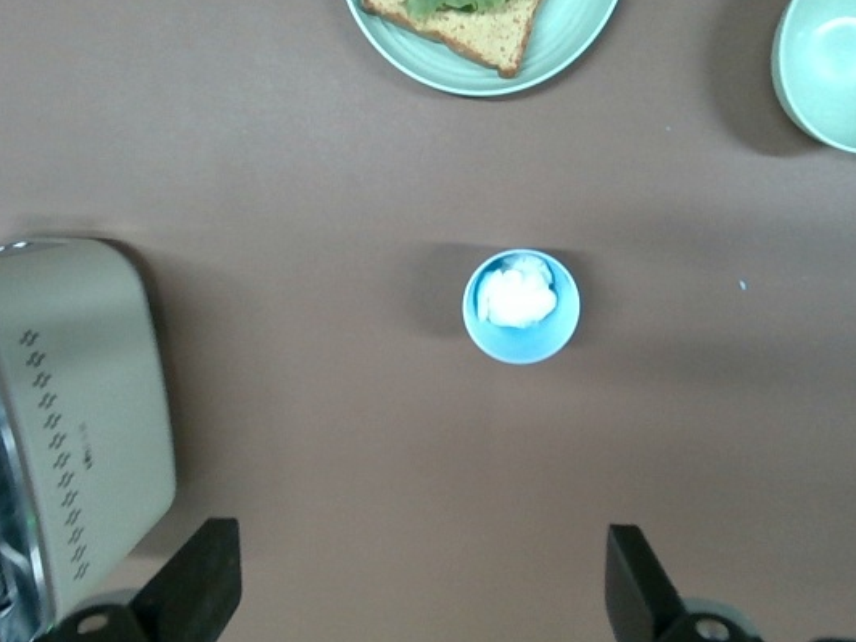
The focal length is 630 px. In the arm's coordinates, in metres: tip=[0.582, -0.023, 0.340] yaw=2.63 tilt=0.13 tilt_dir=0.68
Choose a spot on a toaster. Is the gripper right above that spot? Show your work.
Toaster: pixel (60, 477)
Spot straight below the gripper: (466, 333)
Gap right in the picture ≈ -0.250 m
Gap up in the picture ≈ -0.073 m
Picture right, in the arm's axes = (cos(yaw), sin(yaw)) = (cos(2.63), sin(2.63)) = (-0.872, 0.490)
Picture up, in the arm's axes = (-sin(yaw), cos(yaw)) = (-0.490, -0.872)
Move = gap right · picture right + gap up · picture up = -0.250 · (-0.872, 0.490) + (-0.073) · (-0.490, -0.872) = (0.254, -0.059) m
Goal = tip + move = (0.582, -0.023) + (0.254, -0.059) = (0.836, -0.082) m
Length of the move = √(0.254² + (-0.059)²) = 0.261 m
Lined up (within 0.02 m)? 0.261 ≥ 0.02, so no
